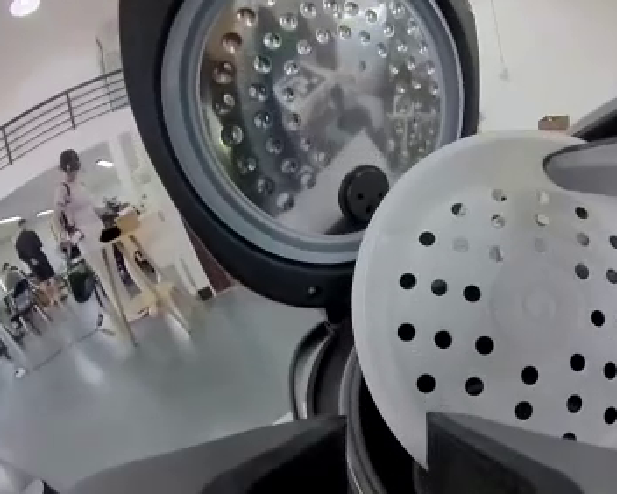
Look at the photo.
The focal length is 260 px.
- lens-to-point at [397, 41] distance: 168 mm
- the point at [379, 102] → the point at [493, 44] length: 2829 mm
- the point at [405, 107] depth value: 192 mm
- front-most of the point at [284, 345], the point at [493, 44]: the point at [284, 345]
- the point at [379, 102] depth estimate: 182 mm
- closer one (the point at [425, 102], the point at [496, 216]): the point at [496, 216]
- distance the point at [397, 41] to the point at [496, 216]: 152 mm
